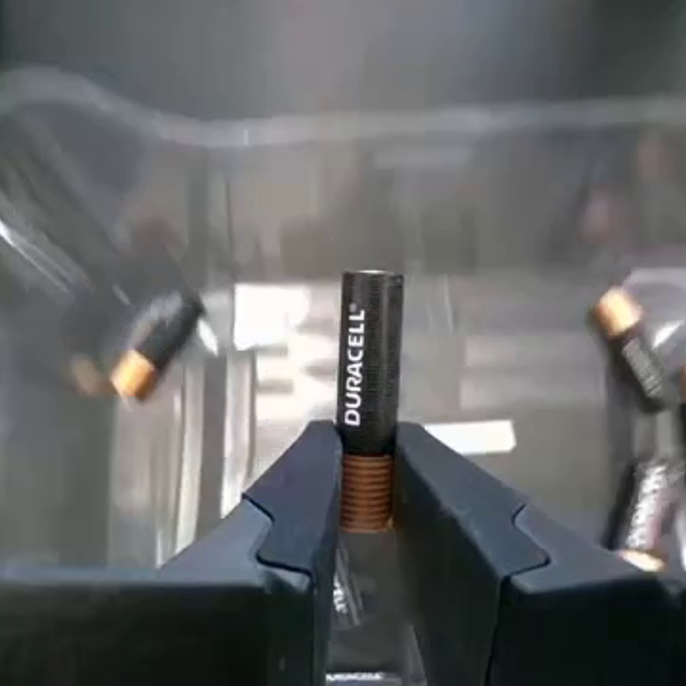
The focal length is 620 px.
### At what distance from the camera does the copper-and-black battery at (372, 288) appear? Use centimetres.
10.0 cm

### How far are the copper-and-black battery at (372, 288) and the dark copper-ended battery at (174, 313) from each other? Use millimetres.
136 mm

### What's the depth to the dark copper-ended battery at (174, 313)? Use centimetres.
22.2 cm

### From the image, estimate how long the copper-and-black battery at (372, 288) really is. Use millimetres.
41 mm

